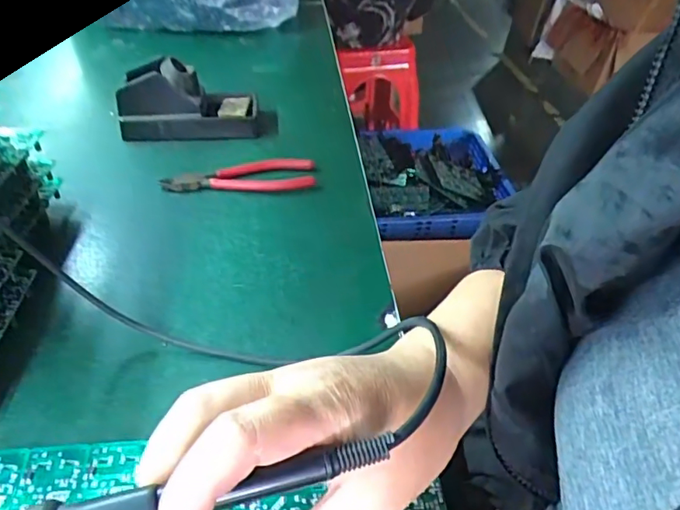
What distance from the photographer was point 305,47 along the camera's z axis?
0.674 meters

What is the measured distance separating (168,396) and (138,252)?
149 millimetres

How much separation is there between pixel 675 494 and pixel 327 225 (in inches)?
14.08

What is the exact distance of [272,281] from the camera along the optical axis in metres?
0.433

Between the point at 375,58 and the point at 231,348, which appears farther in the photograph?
the point at 375,58

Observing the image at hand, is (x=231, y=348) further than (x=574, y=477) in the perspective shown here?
Yes

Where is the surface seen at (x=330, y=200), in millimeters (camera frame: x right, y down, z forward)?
(-9, -52, 509)

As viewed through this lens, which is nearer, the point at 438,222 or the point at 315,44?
the point at 315,44

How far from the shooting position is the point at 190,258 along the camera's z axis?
1.483ft

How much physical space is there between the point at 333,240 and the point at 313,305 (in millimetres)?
82

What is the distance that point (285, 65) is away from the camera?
0.708 metres

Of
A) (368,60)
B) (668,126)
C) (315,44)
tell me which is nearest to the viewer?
(668,126)

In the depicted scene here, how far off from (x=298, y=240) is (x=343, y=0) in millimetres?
1044

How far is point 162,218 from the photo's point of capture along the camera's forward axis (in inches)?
19.15

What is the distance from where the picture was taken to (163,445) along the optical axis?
206mm

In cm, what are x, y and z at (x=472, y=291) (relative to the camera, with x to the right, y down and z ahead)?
(7.9, 2.2, 31.8)

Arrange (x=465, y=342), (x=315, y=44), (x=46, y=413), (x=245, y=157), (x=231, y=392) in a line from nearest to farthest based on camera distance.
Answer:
(x=231, y=392) → (x=465, y=342) → (x=46, y=413) → (x=245, y=157) → (x=315, y=44)

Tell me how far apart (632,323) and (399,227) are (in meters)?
0.995

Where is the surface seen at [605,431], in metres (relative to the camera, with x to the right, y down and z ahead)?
(0.103, 0.069, 0.207)

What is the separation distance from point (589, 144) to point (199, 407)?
0.698ft

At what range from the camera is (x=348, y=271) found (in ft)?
1.492

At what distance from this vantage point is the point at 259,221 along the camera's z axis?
48.7 centimetres

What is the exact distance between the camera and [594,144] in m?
0.252
